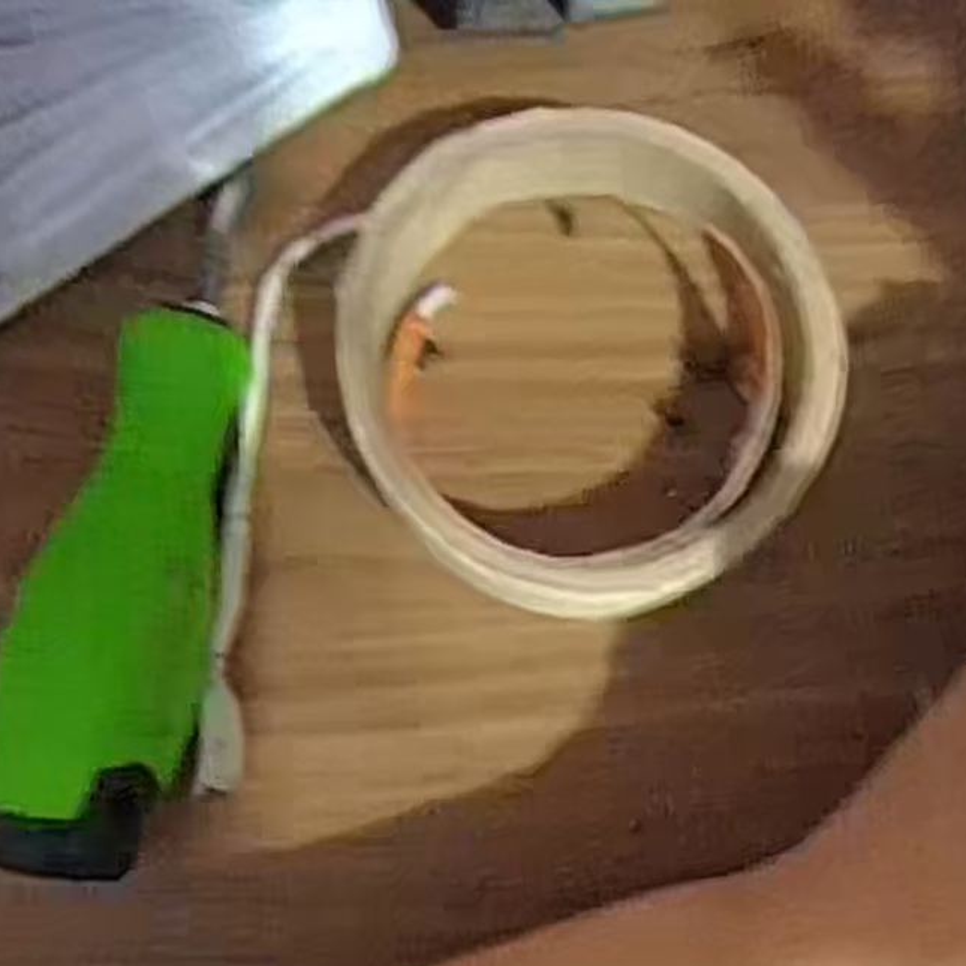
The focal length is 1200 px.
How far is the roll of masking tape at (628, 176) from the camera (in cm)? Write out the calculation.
Endpoints: (334, 362), (848, 362)
Physical size: about 9.3 cm
Size in the image = 848 - 334 = 514 px
Distance from the camera = focal length * physical size / size in the image = 1200 * 9.3 / 514 = 21.7 cm
